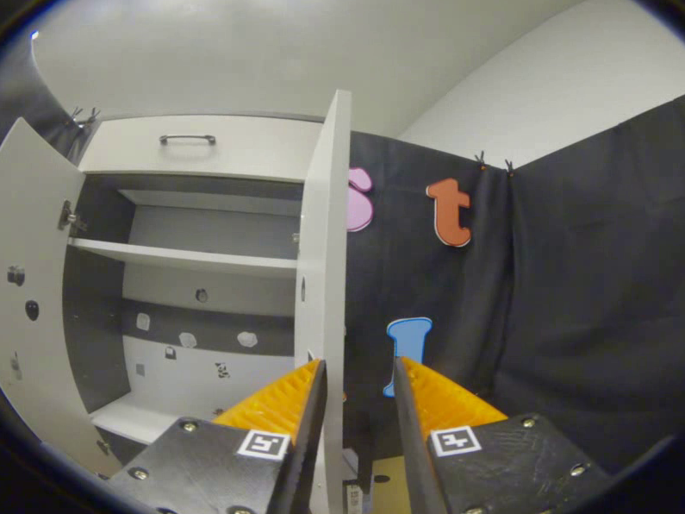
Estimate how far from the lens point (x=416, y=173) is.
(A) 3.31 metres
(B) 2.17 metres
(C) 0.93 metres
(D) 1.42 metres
C
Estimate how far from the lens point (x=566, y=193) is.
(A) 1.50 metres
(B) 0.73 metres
B
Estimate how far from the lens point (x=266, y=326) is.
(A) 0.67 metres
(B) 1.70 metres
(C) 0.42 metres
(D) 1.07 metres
A
